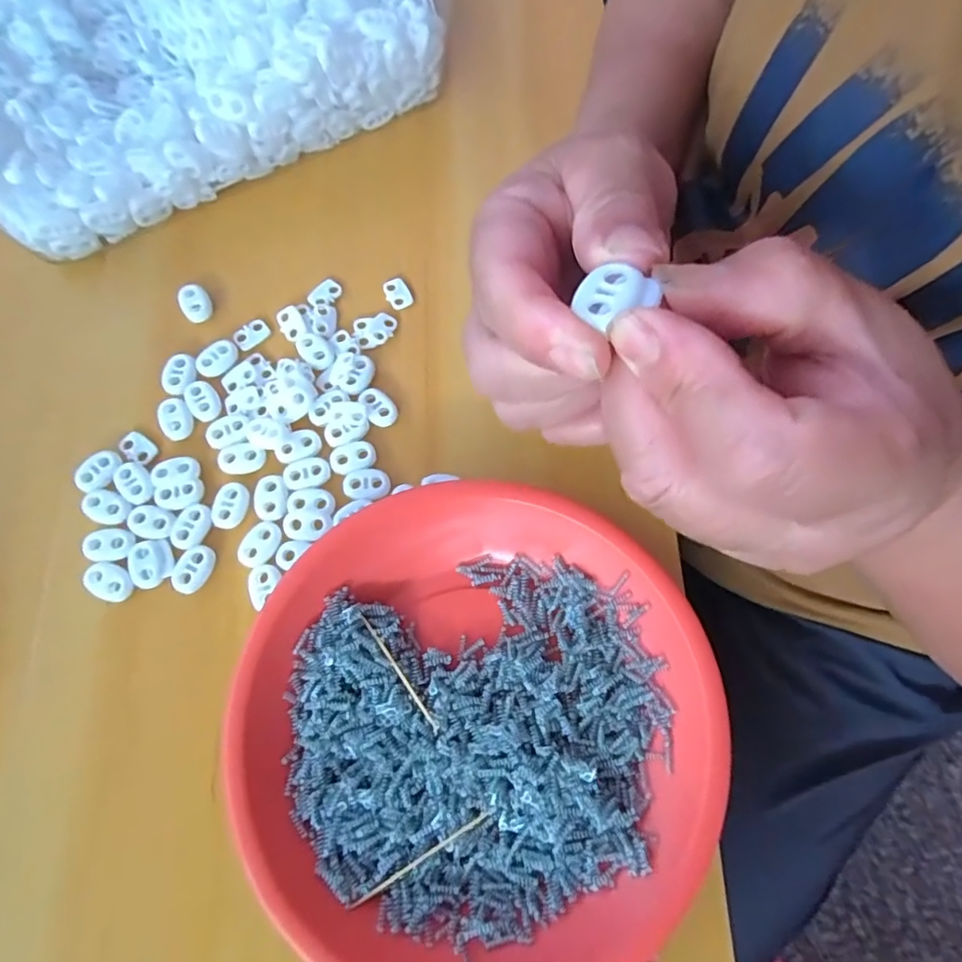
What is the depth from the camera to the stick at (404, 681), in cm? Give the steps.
Edge pixels: (361, 613), (438, 732)
Real span across the view ≈ 6.1 cm
Span in the image = √((438 - 361)² + (732 - 613)²) = 142 px
Focal length ≈ 570 px
Distance from the camera = focal length × real span / span in the image = 570 × 6.1 / 142 = 24.5 cm
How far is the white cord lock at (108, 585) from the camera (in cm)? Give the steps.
Edge pixels: (82, 583), (133, 584)
Real span across the view ≈ 2.3 cm
Span in the image = √((133 - 82)² + (584 - 583)²) = 51 px
Distance from the camera = focal length × real span / span in the image = 570 × 2.3 / 51 = 25.7 cm
